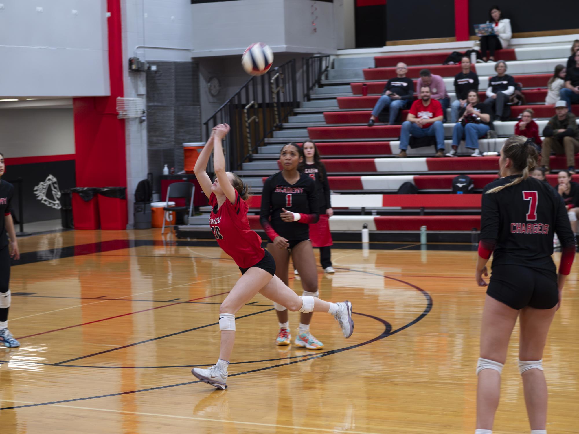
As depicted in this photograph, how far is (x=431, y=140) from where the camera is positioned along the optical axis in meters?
14.5

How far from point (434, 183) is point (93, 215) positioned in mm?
7879

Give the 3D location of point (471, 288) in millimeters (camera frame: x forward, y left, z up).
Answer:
(8812, -2177, -860)

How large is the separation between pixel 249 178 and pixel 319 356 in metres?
9.83

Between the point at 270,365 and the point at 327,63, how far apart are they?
14034mm

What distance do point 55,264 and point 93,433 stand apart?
8.10m

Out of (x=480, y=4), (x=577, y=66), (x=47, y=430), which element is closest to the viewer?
(x=47, y=430)

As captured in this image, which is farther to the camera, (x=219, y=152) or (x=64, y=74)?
(x=64, y=74)

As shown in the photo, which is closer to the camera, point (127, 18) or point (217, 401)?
point (217, 401)

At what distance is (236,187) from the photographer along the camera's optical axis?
17.6 ft

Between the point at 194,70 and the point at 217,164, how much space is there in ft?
45.7

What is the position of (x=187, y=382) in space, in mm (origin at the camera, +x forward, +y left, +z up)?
(5359, 740, -1210)

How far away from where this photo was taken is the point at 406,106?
15602mm

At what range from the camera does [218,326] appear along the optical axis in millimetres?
7273

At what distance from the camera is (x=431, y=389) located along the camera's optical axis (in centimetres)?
502

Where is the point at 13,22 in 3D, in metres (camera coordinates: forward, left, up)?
(14.37, 5.39, 3.80)

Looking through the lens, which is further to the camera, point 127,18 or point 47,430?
point 127,18

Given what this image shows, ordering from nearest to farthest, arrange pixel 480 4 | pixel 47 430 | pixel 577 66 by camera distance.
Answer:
pixel 47 430
pixel 577 66
pixel 480 4

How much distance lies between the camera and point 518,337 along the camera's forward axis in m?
6.57

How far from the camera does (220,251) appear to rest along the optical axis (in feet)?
42.5

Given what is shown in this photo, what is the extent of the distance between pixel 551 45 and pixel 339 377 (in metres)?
13.8

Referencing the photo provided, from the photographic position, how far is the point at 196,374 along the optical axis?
511 cm

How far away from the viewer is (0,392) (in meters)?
5.29
